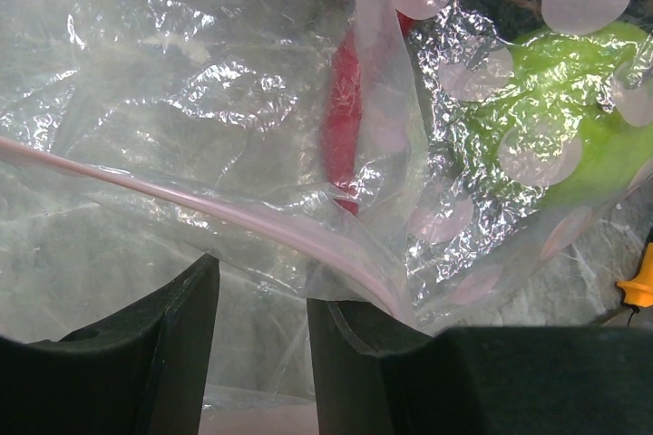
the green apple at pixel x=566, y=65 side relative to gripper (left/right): right
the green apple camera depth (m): 0.139
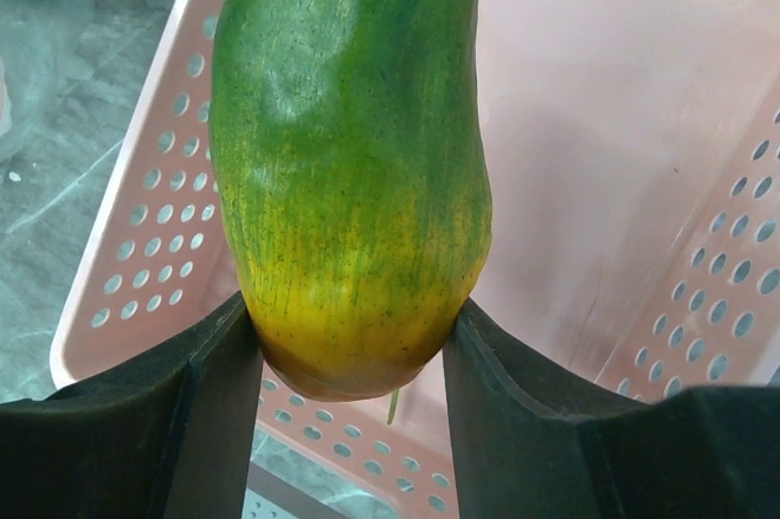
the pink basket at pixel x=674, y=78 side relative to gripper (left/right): right
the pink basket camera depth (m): 0.212
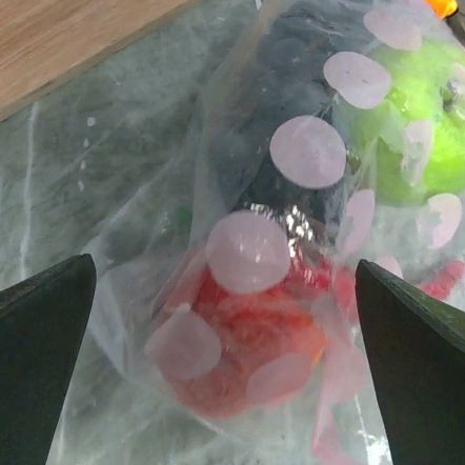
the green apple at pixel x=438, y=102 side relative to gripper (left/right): right
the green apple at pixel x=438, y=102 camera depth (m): 0.184
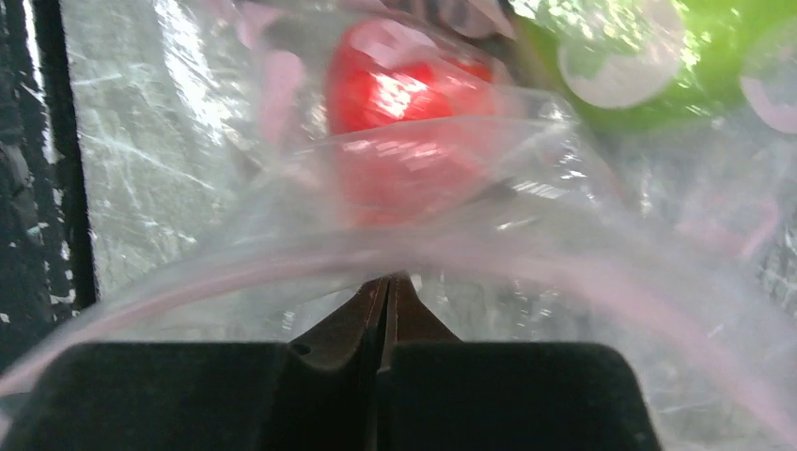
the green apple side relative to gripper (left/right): right
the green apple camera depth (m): 0.154
